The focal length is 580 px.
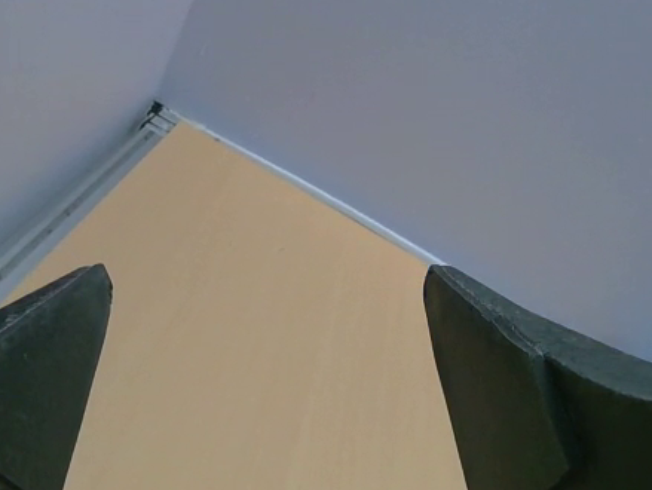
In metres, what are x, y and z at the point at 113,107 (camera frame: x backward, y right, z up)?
(-0.691, -0.261, 0.169)

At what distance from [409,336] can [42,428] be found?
667 mm

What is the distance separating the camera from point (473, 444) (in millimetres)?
119

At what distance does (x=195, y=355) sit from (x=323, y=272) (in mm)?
238

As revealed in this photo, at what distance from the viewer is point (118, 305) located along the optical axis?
1.824 ft

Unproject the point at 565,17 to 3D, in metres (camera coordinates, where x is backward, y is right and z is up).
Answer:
(-0.713, 0.293, 0.280)

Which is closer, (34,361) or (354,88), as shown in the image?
(34,361)

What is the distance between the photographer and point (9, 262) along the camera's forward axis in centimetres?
53.8

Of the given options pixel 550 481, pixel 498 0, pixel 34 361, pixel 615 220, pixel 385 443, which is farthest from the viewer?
pixel 615 220

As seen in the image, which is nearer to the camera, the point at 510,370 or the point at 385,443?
the point at 510,370

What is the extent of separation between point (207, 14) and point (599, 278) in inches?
27.84

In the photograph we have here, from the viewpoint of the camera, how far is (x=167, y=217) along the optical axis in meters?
0.677

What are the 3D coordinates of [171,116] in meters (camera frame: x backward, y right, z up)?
(-0.860, -0.235, 0.195)

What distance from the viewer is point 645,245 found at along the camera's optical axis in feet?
2.859

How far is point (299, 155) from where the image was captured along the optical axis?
2.940 ft

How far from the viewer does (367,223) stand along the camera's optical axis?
0.912 metres

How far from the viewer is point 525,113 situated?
2.606 feet

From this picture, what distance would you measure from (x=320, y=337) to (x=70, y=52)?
39.4cm

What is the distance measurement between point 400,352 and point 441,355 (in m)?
0.594

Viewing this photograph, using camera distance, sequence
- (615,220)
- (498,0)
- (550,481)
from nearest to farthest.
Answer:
(550,481) < (498,0) < (615,220)

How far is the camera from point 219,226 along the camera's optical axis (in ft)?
2.343

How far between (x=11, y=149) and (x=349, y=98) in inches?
18.90

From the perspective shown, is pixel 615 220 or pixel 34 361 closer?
pixel 34 361
